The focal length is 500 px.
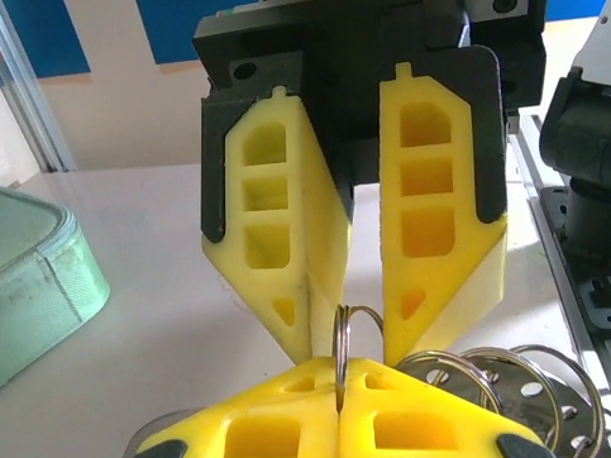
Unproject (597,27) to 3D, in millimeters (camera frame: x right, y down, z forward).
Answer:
(200, -138, 320)

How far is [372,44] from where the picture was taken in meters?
0.123

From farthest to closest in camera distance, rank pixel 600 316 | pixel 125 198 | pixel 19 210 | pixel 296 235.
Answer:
pixel 125 198
pixel 19 210
pixel 600 316
pixel 296 235

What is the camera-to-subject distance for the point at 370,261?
0.458m

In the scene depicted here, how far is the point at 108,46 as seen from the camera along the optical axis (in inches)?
29.11

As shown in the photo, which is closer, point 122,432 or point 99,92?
point 122,432

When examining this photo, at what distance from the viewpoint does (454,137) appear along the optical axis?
101mm

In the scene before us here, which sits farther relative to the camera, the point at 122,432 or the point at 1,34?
the point at 1,34

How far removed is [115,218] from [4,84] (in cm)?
35.1

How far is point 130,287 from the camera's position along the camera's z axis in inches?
19.45

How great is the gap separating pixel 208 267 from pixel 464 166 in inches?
16.63

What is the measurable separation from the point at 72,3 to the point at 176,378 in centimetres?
59.7

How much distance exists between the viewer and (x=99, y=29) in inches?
28.66

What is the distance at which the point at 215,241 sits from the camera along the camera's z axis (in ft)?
0.371

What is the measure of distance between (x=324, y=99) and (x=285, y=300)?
0.059 m

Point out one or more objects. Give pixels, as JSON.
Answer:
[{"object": "keyring", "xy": [342, 334]}]

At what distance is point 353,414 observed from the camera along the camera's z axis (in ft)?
0.238

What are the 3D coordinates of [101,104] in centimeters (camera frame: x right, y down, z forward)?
(-32.4, -19.9, 79.8)
